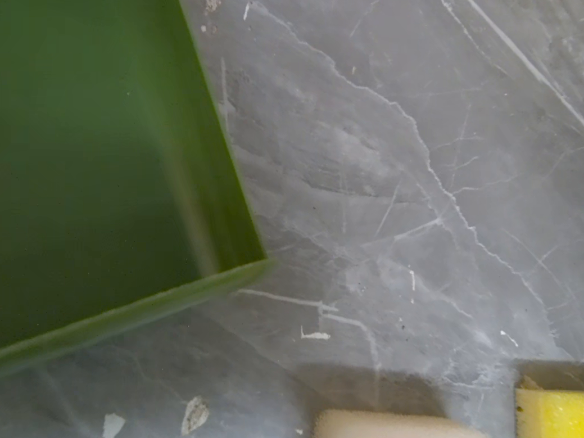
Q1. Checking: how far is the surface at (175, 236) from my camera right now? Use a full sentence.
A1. The surface at (175, 236) has a depth from the camera of 5.9 inches.

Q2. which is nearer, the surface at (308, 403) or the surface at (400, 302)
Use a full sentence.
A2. Checking the surface at (308, 403) against the surface at (400, 302), the one with less depth is the surface at (308, 403).

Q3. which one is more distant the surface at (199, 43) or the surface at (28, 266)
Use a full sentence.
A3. Between the surface at (28, 266) and the surface at (199, 43), the one that lies farther from the camera is the surface at (199, 43).

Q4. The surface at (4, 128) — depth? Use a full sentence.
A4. Seen from the camera, the surface at (4, 128) lies at a depth of 5.6 inches.

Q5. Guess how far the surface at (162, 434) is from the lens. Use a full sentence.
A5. From where the picture was taken, the surface at (162, 434) is about 5.3 inches away.

